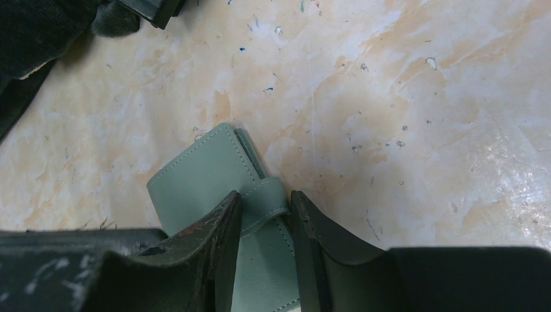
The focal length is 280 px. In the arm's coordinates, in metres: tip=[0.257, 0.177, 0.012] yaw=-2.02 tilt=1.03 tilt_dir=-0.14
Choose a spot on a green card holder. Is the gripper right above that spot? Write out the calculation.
Green card holder: at (217, 168)
Spot straight below the gripper: (268, 196)
Gap right in the picture ~ -0.035 m
Gap up in the picture ~ 0.015 m
Picture right, in the arm's axes = (cos(yaw), sin(yaw)) = (cos(-2.02), sin(-2.02)) = (-0.434, -0.901)
Picture up, in the arm's axes = (-sin(yaw), cos(yaw)) = (0.901, -0.434)
Move = gap right * picture right + gap up * picture up = -0.035 * (-0.434, -0.901) + 0.015 * (0.901, -0.434) = (0.029, 0.025) m
Target = tip + move = (0.257, 0.177) + (0.029, 0.025) = (0.286, 0.202) m
Length of the move = sqrt(0.029**2 + 0.025**2) = 0.038 m
Lined up (within 0.02 m)? 0.038 >= 0.02, so no
